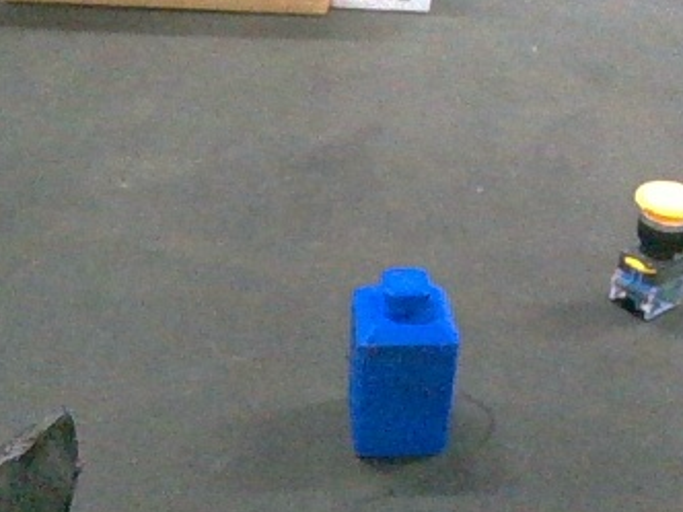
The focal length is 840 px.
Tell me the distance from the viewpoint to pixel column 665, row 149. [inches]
About 30.5 in.
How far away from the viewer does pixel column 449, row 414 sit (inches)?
About 15.5 in.
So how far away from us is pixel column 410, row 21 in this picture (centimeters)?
About 115.0 cm.
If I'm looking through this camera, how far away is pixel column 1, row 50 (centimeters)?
About 99.6 cm.
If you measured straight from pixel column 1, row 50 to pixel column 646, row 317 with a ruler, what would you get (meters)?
About 0.817 m.
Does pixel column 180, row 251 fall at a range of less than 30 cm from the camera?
Nope.
